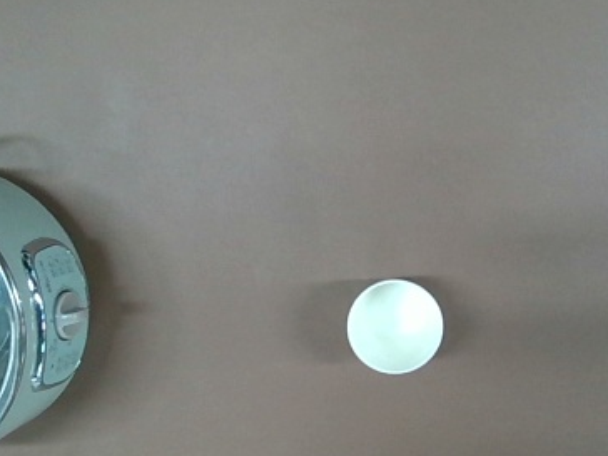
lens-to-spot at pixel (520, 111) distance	576 mm.
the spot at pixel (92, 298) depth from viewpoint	620 mm.
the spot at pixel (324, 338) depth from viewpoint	603 mm.
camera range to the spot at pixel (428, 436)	599 mm.
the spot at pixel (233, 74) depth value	597 mm.
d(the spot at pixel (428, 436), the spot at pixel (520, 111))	314 mm.
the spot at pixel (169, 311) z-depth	615 mm.
